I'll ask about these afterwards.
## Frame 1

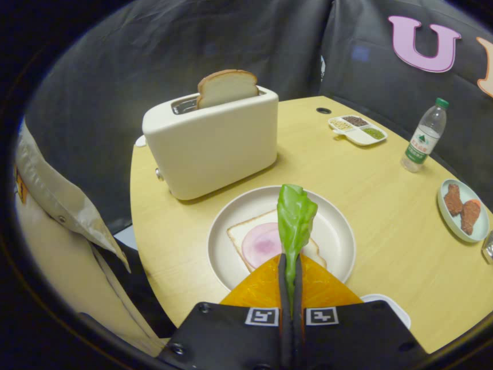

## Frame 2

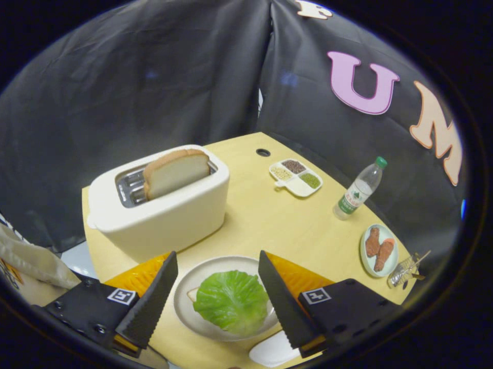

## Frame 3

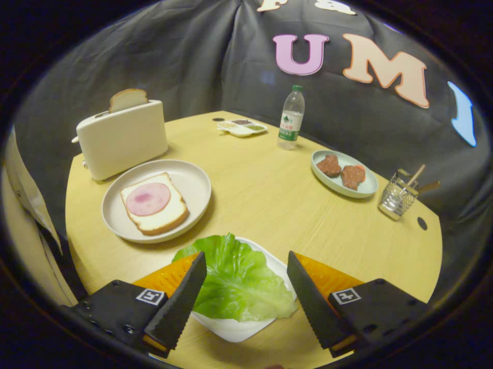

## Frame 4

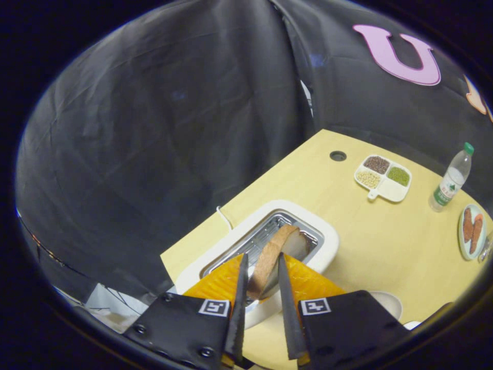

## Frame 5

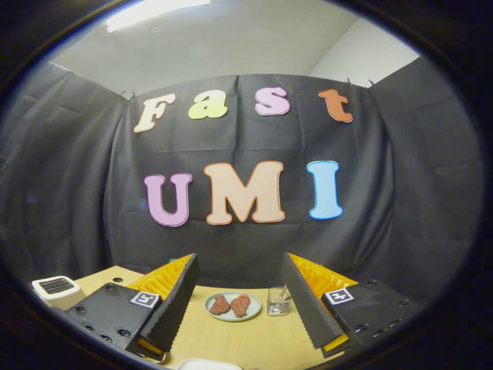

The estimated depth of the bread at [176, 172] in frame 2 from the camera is 18.9 cm.
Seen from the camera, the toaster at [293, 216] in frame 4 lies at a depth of 18.5 cm.
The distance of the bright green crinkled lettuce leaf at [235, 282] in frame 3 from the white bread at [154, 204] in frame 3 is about 18.1 cm.
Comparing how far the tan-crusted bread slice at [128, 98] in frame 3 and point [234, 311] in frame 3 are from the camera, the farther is the tan-crusted bread slice at [128, 98] in frame 3.
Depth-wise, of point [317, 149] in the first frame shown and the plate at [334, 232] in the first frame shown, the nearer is the plate at [334, 232] in the first frame shown.
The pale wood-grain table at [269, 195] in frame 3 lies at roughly 33.2 cm from the camera.
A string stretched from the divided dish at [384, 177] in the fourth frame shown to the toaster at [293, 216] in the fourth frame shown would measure 33.7 cm.
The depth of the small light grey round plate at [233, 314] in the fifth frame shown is 39.8 cm.
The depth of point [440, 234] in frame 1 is 20.4 cm.
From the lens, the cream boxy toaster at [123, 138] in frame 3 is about 28.1 cm away.
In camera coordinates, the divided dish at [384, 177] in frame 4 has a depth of 32.7 cm.
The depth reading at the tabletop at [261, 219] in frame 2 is 39.1 cm.
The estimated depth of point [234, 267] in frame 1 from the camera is 23.2 cm.
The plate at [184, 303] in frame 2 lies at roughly 19.8 cm from the camera.
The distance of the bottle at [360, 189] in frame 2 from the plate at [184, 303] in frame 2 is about 46.7 cm.
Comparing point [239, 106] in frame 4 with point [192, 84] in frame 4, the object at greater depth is point [239, 106] in frame 4.
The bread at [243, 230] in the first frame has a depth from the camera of 25.4 cm.
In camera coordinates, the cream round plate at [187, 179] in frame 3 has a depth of 32.5 cm.
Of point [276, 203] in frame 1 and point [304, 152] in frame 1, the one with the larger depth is point [304, 152] in frame 1.
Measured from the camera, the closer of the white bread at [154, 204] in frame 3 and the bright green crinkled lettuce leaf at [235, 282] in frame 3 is the bright green crinkled lettuce leaf.
